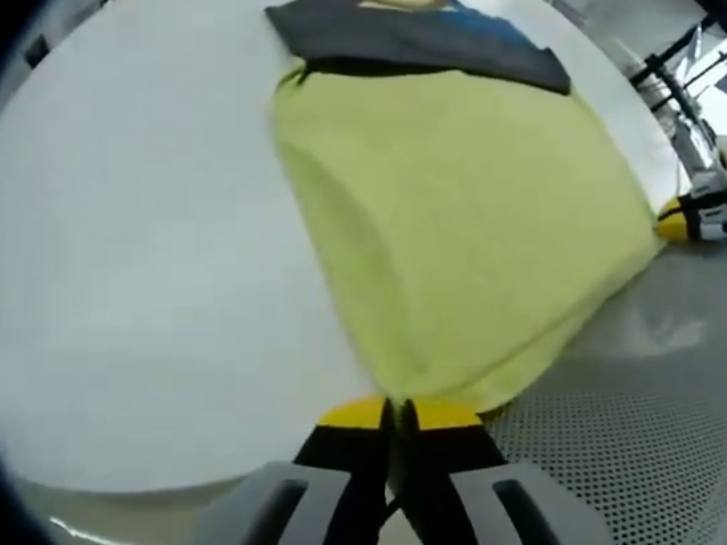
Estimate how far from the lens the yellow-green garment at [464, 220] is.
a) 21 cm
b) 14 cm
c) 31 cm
b)
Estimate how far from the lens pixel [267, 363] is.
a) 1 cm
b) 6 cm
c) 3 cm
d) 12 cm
d)
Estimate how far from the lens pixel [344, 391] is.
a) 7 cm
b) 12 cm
b)
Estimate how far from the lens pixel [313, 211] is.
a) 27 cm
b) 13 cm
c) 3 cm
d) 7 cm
b)
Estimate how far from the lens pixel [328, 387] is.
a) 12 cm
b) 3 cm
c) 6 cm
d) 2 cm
a)
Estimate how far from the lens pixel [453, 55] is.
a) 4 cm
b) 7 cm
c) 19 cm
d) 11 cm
c)
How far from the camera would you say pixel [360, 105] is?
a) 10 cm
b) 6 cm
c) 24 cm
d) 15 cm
d)
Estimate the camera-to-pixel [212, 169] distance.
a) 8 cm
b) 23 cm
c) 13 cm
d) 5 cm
c)
